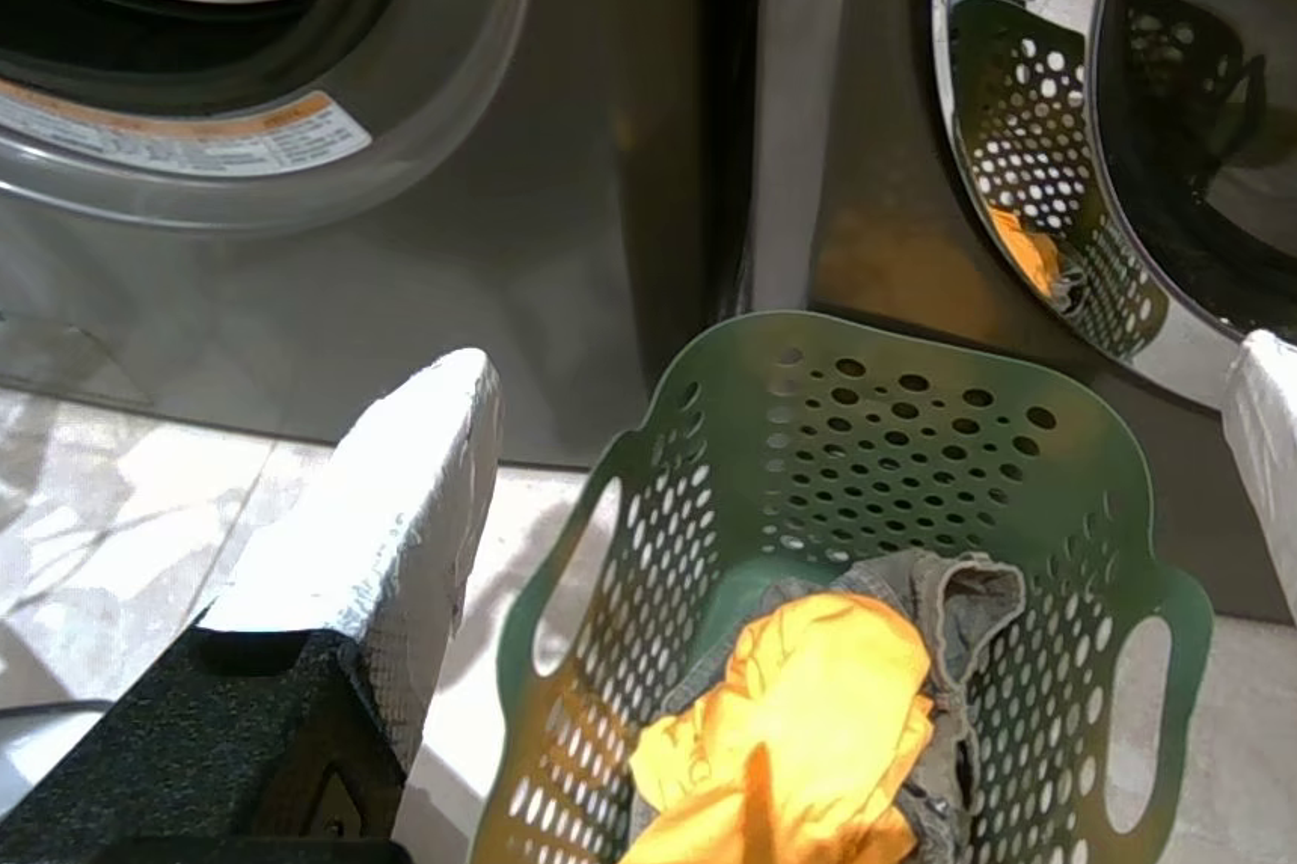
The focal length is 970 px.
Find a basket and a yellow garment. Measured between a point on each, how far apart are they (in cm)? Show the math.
Basket: pixel (837, 444), depth: about 71.8 cm
Yellow garment: pixel (771, 771), depth: about 63.3 cm
Difference across the image: about 21.6 cm
Depth difference = 71.8 - 63.3 = 8.5 cm
Distance = sqrt(difference across the image^2 + depth difference^2) = sqrt(21.6^2 + 8.5^2) = 23.2 cm
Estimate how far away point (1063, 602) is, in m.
0.64
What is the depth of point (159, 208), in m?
0.65
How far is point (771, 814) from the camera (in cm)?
62.5
